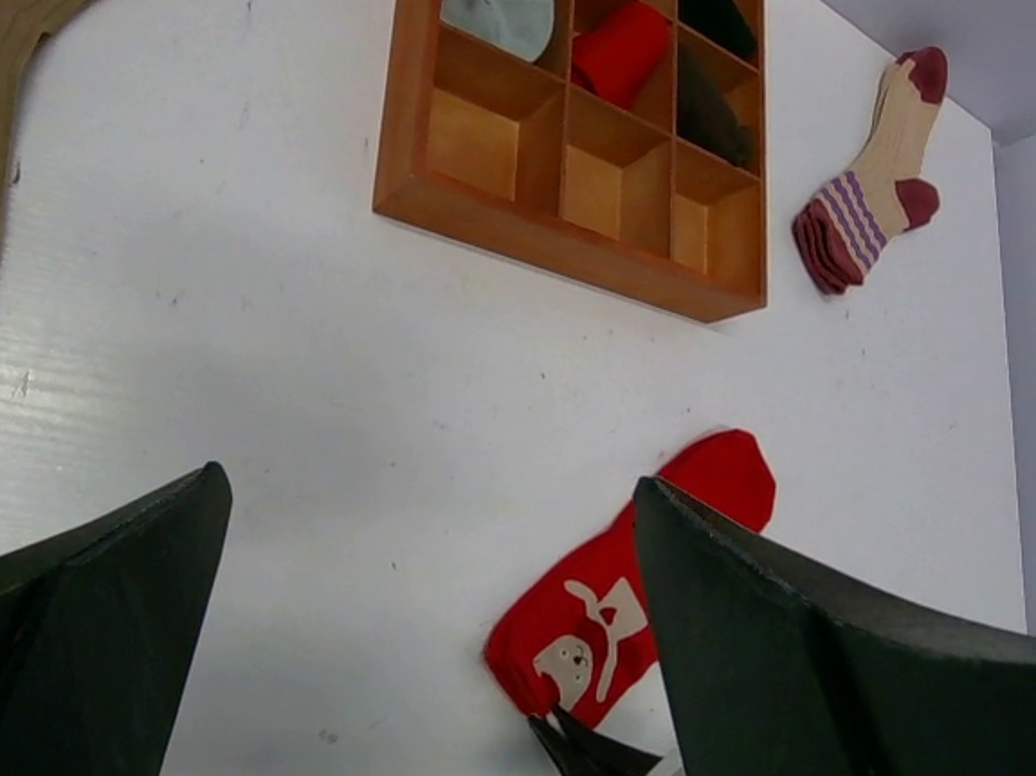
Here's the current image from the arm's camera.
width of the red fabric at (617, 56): 5 cm
